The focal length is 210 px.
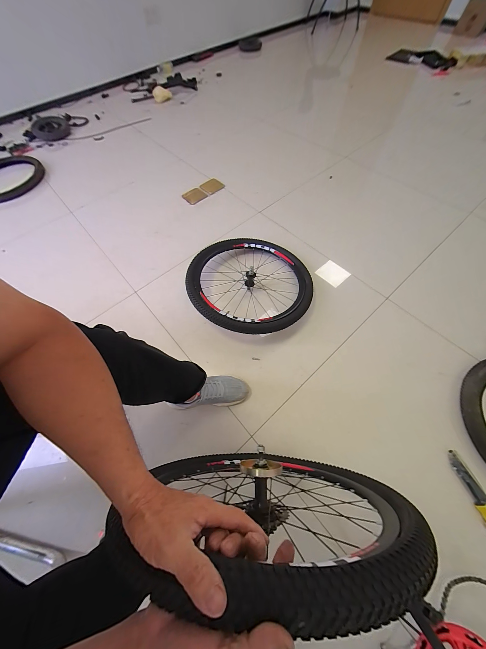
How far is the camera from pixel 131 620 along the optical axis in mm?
214

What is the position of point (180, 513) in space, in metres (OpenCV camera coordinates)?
(-0.068, 0.206, 0.234)

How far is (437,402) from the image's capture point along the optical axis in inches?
28.32

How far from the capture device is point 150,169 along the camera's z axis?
4.573 ft

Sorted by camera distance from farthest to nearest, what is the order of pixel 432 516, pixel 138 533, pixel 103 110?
pixel 103 110
pixel 432 516
pixel 138 533

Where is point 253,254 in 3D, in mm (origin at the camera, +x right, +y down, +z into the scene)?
(50, -345, 1056)

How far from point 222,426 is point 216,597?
1.849ft

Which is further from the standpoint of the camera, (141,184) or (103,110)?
(103,110)

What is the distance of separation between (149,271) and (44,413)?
36.43 inches

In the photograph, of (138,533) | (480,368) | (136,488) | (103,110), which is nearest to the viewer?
(138,533)

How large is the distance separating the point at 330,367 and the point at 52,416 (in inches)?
30.70

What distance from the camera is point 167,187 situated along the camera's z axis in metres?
1.33

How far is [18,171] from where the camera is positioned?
4.418 feet

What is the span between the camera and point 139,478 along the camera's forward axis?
0.24 metres

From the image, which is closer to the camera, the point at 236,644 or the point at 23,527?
the point at 236,644

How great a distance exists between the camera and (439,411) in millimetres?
708

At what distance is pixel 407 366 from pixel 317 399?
365 mm

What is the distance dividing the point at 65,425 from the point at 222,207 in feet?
4.18

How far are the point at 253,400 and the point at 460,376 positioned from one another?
0.72 m

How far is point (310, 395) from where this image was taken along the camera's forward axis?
2.489ft

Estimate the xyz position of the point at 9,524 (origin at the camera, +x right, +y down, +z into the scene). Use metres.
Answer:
(-0.670, 0.572, 0.612)

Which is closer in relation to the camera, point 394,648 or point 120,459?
point 120,459

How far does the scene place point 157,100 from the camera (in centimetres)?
161.3
